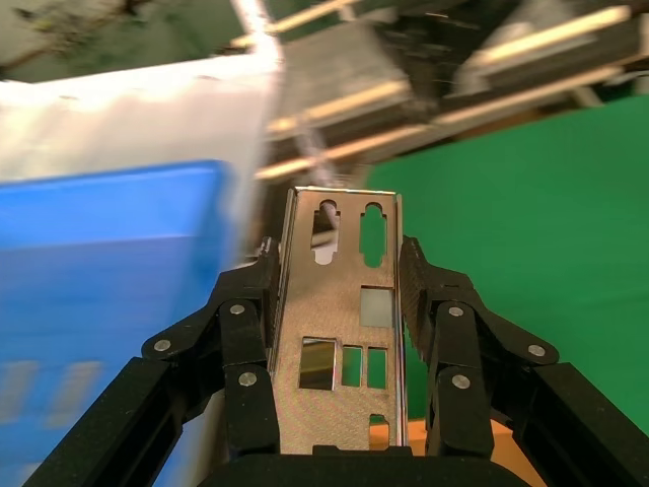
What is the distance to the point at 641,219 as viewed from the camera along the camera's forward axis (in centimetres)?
57.6

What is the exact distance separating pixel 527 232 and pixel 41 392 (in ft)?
1.923

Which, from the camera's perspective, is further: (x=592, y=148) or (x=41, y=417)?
(x=592, y=148)

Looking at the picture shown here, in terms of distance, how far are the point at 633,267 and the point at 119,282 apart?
570 mm

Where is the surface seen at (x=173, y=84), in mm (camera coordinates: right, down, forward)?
(-185, -195, 539)

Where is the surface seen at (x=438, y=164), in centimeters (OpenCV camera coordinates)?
(19.8, -13.7, 77.2)

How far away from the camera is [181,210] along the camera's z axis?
0.361m

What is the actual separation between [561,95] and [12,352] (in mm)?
992

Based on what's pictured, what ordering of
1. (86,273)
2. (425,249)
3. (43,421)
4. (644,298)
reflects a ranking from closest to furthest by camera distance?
(43,421) < (86,273) < (644,298) < (425,249)

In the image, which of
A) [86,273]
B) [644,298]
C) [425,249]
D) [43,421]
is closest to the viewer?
[43,421]

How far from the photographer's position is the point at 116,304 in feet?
1.107

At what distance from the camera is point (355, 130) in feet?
3.301

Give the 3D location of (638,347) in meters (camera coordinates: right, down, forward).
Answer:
(0.335, 0.111, 0.470)

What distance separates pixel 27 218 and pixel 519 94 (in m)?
0.900

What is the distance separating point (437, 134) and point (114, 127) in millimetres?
666

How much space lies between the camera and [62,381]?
299 mm

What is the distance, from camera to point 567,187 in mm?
650

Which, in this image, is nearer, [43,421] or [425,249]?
[43,421]

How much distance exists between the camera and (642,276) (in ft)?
1.716

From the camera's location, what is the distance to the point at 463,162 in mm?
753

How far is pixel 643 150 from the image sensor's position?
65.2 cm

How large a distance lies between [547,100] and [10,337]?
97.7cm

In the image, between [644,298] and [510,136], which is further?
[510,136]
